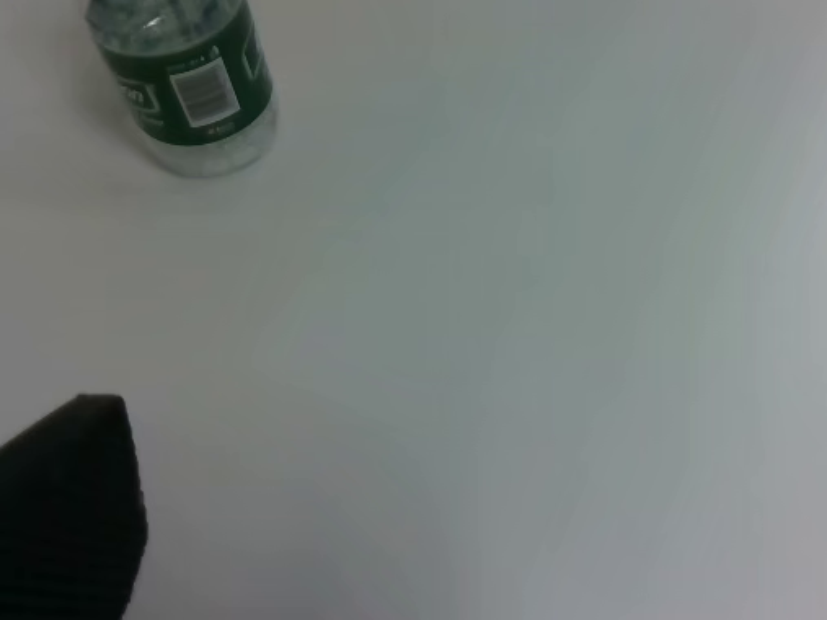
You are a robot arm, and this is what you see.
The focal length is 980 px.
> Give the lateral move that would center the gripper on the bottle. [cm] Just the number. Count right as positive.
-12.4
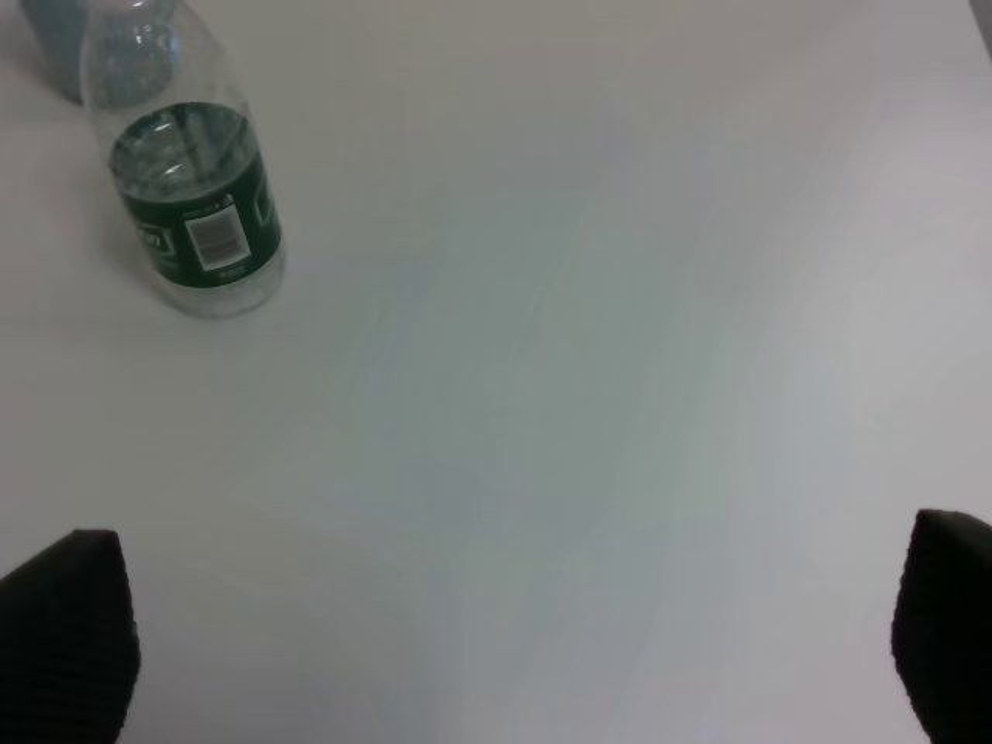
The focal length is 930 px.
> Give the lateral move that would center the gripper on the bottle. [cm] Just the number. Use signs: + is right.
-11.3
